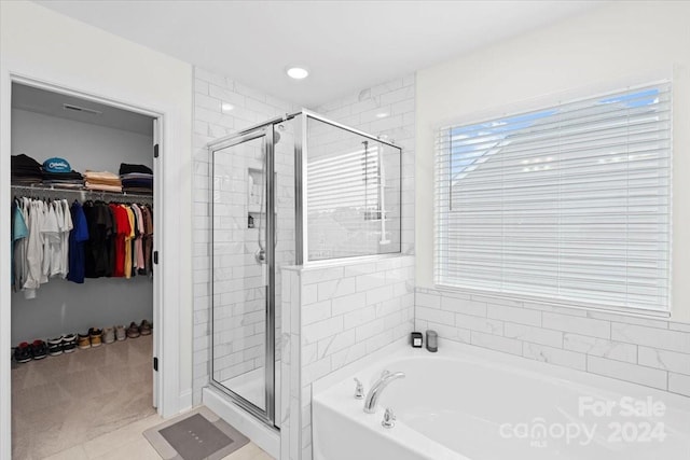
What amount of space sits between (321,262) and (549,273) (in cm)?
136

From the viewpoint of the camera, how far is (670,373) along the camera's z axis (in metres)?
1.65

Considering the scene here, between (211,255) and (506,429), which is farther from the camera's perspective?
(211,255)

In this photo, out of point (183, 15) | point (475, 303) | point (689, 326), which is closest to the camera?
point (689, 326)

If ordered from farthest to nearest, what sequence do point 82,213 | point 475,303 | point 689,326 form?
point 82,213, point 475,303, point 689,326

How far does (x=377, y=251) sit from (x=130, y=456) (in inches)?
75.0

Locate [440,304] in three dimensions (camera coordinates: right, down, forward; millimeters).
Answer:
(696, 543, 2414)

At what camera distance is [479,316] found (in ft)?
7.34

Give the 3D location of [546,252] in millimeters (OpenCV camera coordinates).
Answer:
(1210, 136, 1991)

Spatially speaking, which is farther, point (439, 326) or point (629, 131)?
point (439, 326)

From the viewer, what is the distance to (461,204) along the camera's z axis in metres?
2.32

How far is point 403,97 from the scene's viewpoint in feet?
8.52

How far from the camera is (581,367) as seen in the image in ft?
6.15

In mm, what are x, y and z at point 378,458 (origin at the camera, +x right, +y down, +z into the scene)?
(149, 1000, 1448)

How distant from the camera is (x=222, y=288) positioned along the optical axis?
96.3 inches

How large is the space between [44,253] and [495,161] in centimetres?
398

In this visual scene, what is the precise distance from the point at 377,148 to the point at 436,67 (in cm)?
74

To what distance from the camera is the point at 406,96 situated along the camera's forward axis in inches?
102

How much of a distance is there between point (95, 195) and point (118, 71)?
222 centimetres

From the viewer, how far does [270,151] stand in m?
2.07

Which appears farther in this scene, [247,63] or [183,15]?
[247,63]

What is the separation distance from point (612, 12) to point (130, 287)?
513 cm

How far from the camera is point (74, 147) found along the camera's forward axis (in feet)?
12.0
